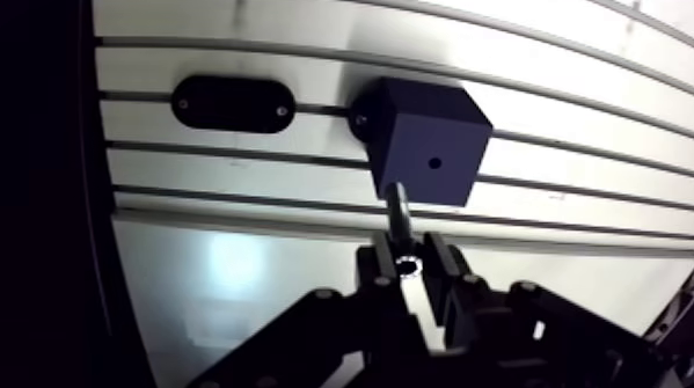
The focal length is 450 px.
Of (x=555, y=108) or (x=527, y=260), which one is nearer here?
(x=555, y=108)

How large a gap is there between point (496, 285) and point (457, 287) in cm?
40.2

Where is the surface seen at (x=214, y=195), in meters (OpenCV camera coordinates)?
(-0.127, 0.001, 0.417)

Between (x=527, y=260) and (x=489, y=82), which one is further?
(x=527, y=260)

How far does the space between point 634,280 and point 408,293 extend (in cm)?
34.0

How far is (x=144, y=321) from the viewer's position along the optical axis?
493 millimetres

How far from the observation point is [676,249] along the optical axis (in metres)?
0.520

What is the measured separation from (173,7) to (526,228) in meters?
0.414

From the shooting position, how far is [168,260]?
1.438 ft

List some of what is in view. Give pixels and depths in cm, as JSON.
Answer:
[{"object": "dark blue block", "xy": [424, 140], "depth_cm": 31.4}, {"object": "black oval bolt holder", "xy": [234, 103], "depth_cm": 34.6}]

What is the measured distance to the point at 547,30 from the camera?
1.103 feet

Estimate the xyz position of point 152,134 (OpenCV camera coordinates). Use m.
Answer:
(-0.173, -0.054, 0.368)

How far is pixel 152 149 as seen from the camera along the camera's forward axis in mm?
379

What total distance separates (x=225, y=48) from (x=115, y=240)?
0.793ft

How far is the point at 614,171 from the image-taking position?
43.0 cm

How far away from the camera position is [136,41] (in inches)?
12.72

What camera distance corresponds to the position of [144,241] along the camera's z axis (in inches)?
16.58

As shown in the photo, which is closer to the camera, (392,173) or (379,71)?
(392,173)
